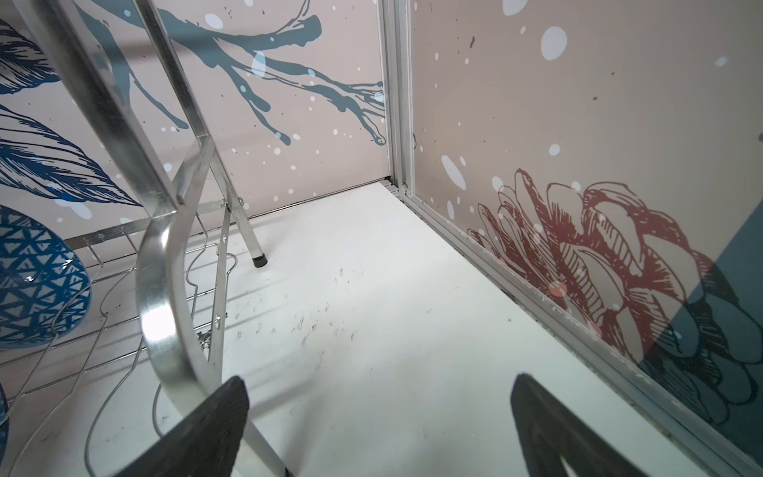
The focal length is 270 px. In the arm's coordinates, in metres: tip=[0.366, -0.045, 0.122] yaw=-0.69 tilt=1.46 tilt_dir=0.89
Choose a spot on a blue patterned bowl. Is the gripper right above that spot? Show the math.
Blue patterned bowl: pixel (62, 277)
Going straight down, the gripper lands: below the image
Error right in the image ≈ -0.295 m
Error up in the image ≈ 0.139 m
Image right, in the arm's axes = (cos(yaw), sin(yaw)) = (cos(-0.69), sin(-0.69)) = (0.771, -0.637)
Image up, in the arm's axes = (-sin(yaw), cos(yaw)) = (0.637, 0.771)
Move = error right · image right + error up · image up = -0.295 · (0.771, -0.637) + 0.139 · (0.637, 0.771) = (-0.139, 0.295) m
Goal = tip + move = (0.366, -0.045) + (-0.139, 0.295) = (0.227, 0.250) m
Length of the move = √((-0.139)² + 0.295²) = 0.326 m
Lined up (within 0.02 m)? 0.326 ≥ 0.02, so no
